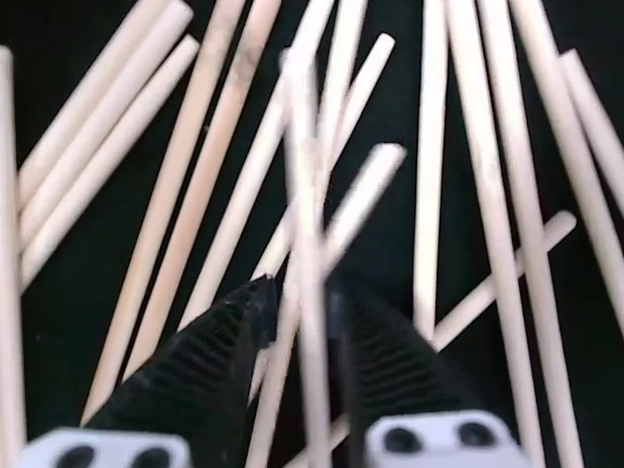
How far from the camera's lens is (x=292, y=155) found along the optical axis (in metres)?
0.116

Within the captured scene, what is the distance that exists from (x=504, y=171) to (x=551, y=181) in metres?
0.013

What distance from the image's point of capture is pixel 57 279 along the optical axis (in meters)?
0.123

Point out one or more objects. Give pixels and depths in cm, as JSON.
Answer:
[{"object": "wooden chopstick", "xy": [307, 205], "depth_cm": 11.8}]

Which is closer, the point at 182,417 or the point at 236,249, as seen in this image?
the point at 182,417

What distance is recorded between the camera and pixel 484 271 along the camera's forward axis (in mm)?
125

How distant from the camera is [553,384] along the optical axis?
132 millimetres

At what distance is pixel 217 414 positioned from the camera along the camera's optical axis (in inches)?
3.39

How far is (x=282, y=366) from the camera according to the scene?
0.130m

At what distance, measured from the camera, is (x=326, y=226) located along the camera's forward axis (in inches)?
4.80

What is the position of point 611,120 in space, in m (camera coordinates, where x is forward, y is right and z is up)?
(0.115, 0.075, 0.028)

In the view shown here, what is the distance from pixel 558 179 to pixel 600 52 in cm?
3.1

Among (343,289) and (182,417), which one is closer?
(182,417)

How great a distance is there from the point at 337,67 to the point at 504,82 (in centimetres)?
4.0

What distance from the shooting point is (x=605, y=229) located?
12.1 centimetres

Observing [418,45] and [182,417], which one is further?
[418,45]

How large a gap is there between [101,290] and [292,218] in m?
0.056

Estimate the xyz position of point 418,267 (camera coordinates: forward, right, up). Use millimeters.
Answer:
(123, 29, -9)
